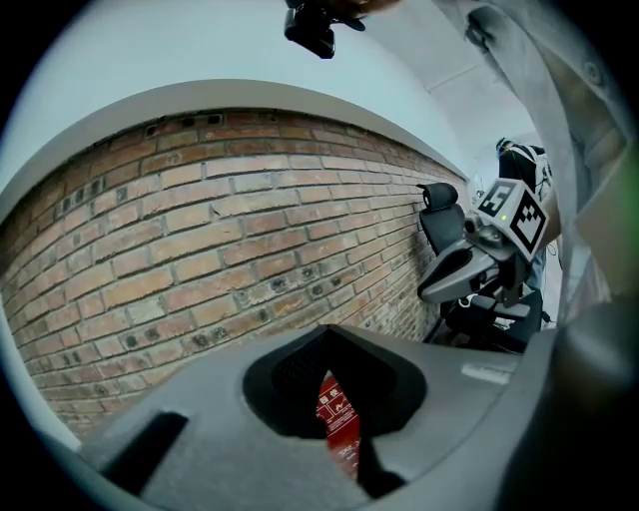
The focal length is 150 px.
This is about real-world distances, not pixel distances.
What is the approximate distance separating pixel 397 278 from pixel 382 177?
1.654 ft

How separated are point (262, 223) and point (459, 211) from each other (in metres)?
1.124

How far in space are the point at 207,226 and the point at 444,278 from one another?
46.9 cm

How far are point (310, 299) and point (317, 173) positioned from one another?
0.414 meters

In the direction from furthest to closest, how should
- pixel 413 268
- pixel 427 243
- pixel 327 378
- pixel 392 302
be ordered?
pixel 427 243, pixel 413 268, pixel 392 302, pixel 327 378

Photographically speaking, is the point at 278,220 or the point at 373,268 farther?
the point at 373,268

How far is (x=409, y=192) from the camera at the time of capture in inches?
31.13

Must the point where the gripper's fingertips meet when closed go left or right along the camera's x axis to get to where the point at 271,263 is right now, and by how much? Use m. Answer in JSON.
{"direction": "left", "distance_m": 0.143}

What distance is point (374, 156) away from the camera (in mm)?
632

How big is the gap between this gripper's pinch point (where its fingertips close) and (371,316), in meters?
0.565

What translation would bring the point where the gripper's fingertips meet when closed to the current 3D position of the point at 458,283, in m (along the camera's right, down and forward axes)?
(0.154, -0.018, 0.030)

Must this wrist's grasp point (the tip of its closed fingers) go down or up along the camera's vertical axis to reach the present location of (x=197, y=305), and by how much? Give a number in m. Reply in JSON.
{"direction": "down", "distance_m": 0.072}

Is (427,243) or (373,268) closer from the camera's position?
(373,268)

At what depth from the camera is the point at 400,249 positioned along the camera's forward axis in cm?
70.8

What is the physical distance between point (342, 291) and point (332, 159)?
48.6cm

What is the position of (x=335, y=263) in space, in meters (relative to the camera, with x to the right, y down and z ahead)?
(0.048, 0.034, 0.501)

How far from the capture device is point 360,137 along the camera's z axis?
0.590 m

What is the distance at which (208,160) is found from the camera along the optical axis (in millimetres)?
302

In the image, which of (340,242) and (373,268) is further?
(373,268)

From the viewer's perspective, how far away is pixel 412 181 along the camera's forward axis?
82.6 cm

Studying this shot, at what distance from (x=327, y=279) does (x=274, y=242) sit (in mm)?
209

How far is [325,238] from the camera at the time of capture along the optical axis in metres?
0.484

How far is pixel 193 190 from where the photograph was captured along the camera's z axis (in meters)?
0.289

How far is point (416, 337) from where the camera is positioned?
83.2 centimetres

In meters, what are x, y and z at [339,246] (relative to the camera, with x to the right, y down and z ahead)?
(0.063, -0.026, 0.510)

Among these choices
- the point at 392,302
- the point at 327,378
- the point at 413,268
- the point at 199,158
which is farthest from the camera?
the point at 413,268

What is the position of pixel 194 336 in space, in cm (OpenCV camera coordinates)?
(-31.6, 20.7, 27.9)
